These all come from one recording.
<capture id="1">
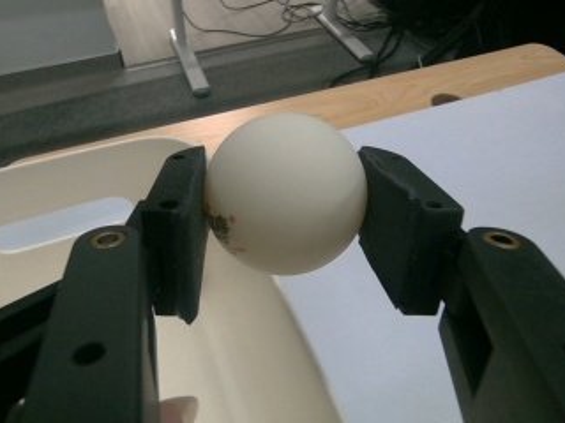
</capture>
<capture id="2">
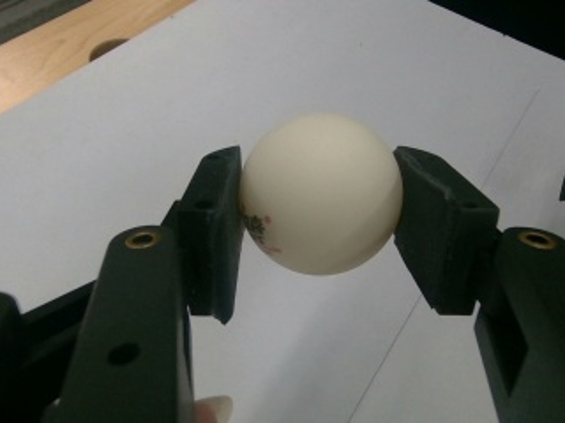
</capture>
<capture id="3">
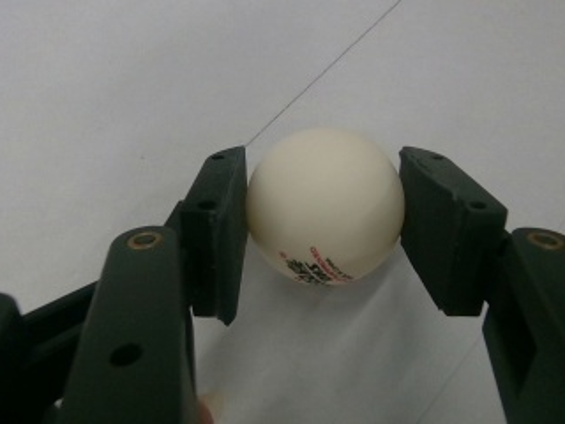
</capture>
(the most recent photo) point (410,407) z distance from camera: 4.1 in
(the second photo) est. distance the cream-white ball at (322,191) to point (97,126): 9.3 in
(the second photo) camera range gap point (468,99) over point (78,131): 1.7 in
